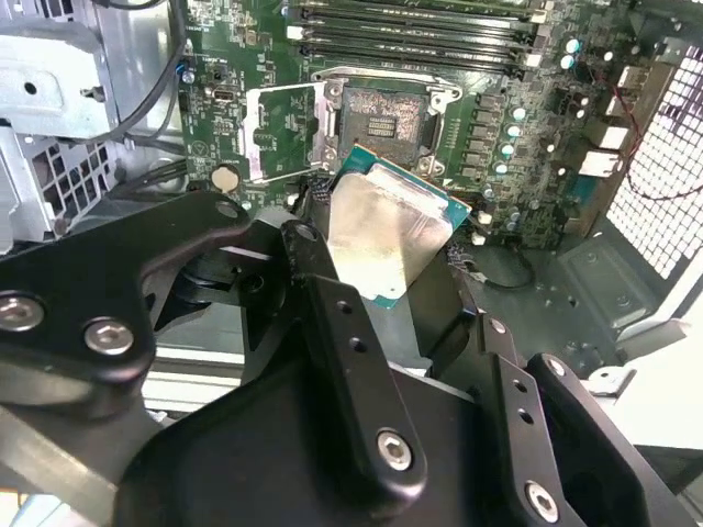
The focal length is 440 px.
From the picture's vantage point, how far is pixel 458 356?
0.114 metres

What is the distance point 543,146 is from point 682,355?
16.1 cm

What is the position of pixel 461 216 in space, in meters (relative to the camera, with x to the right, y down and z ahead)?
(0.037, -0.015, 0.144)

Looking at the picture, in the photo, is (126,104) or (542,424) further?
(126,104)

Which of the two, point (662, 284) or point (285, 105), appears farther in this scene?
point (285, 105)

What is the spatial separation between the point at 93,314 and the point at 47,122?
224mm

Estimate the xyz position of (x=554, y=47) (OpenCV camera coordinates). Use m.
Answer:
(0.132, -0.138, 0.278)

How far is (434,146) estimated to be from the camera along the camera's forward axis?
314mm

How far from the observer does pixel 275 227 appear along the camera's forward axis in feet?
0.386

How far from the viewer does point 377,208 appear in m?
0.141

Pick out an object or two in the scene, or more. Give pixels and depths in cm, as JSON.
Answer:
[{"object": "cpu", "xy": [390, 235], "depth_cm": 14.6}]

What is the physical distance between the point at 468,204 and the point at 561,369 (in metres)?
0.243

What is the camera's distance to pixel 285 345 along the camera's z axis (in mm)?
92

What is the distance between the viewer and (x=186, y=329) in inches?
9.78

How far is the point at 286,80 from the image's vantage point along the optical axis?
29.4 centimetres

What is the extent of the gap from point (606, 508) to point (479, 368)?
0.035m

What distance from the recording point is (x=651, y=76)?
0.269m

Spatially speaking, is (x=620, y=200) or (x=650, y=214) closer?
(x=650, y=214)
